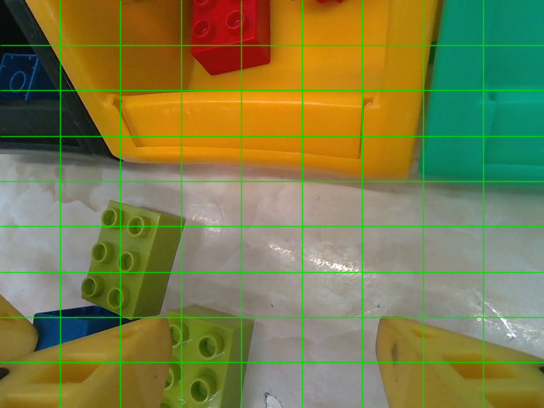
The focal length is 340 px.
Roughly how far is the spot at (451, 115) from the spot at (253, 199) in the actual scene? 0.09 meters
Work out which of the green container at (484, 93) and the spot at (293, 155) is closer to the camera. the green container at (484, 93)
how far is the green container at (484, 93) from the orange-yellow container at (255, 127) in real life 0.07 meters
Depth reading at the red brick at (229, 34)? 0.15 meters
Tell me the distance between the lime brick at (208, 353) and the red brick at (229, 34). 0.13 meters
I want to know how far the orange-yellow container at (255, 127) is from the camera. 0.11 meters
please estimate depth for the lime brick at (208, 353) 0.13 meters
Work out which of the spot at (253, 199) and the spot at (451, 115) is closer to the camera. the spot at (451, 115)
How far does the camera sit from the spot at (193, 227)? 0.16 meters
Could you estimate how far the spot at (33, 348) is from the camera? 0.14 meters
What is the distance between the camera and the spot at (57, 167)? 0.20 meters
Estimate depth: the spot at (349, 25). 0.15 meters
